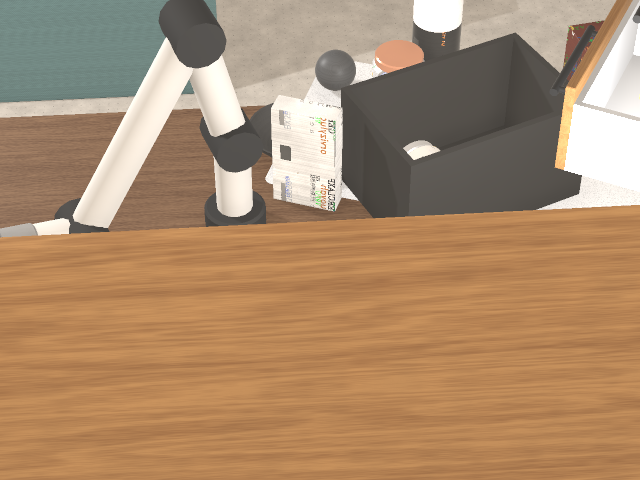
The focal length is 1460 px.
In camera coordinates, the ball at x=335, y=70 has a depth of 2.33 m.
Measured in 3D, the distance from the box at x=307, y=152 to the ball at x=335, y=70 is 0.28 m.
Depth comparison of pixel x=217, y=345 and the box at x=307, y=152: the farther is the box at x=307, y=152.
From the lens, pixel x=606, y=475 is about 1.78 m away.
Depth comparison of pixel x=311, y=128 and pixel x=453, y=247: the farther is pixel x=311, y=128.
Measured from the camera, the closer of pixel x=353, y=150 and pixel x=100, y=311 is pixel x=100, y=311.
